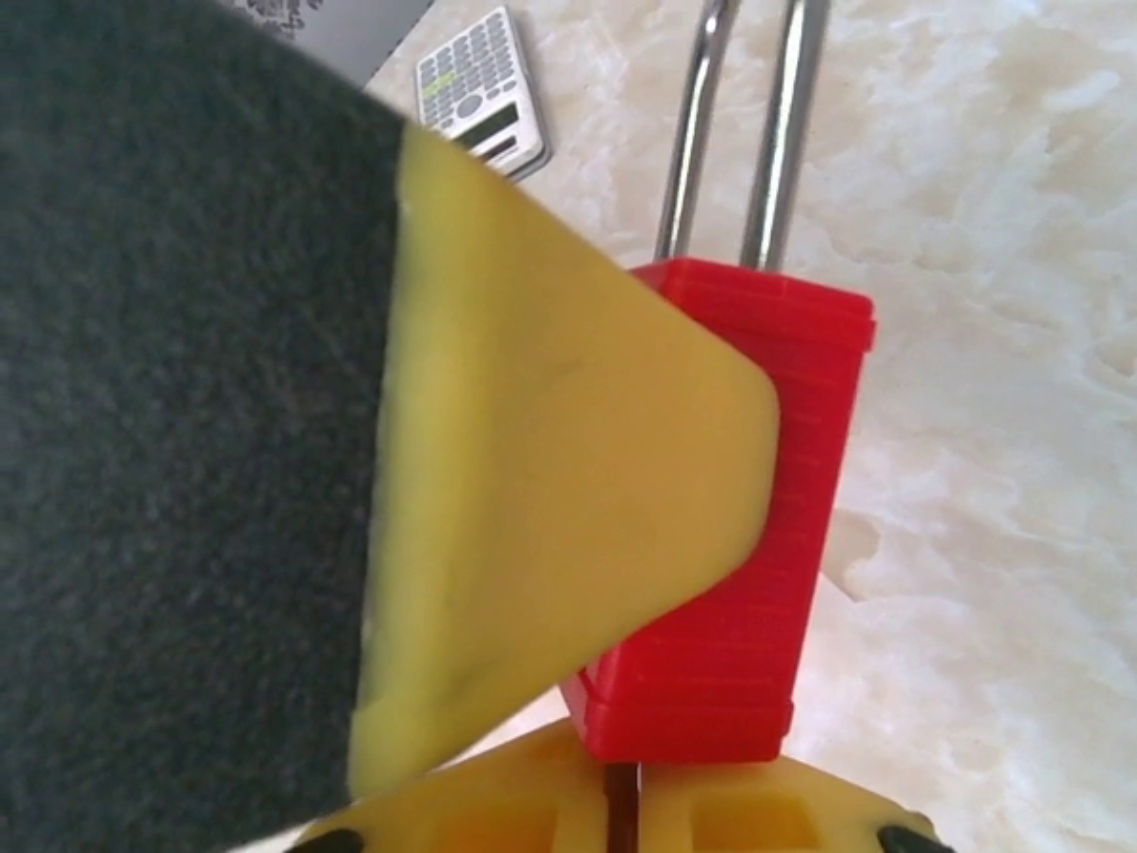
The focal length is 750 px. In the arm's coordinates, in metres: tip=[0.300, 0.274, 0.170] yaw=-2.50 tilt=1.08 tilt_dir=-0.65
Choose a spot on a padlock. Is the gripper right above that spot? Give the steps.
Padlock: pixel (697, 691)
Where the gripper would land: (864, 849)
Gap right in the picture: about 0.019 m (as if seen from straight overhead; perspective puts the point's pixel left of the landing spot)
Gap up in the picture: about -0.001 m
Picture right, in the arm's axes = (cos(yaw), sin(yaw)) = (cos(-2.50), sin(-2.50)) = (-0.801, -0.598)
Picture up, in the arm's axes = (-sin(yaw), cos(yaw)) = (0.598, -0.801)
Move = gap right * picture right + gap up * picture up = 0.019 * (-0.801, -0.598) + (-0.001) * (0.598, -0.801) = (-0.016, -0.011) m
Goal = tip + move = (0.300, 0.274) + (-0.016, -0.011) = (0.284, 0.263) m
Distance to move = sqrt((-0.016)^2 + (-0.011)^2) = 0.019 m
Lined up (within 0.02 m)? 0.019 < 0.02, so yes
